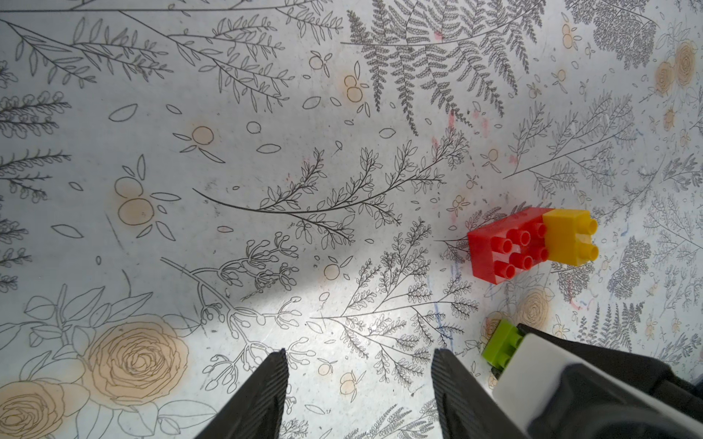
Question: Were the small yellow plastic brick near 572,227 dragged directly away from the gripper, would it drift left or right in this view?
Answer: right

Question: Pushing it away from the image centre, which direction does the small yellow plastic brick near 572,227 go: left or right?
Answer: right

Question: Which half of the photo would a careless crop have to discard to lose the red studded plastic brick near 506,246, left or right?
Answer: right

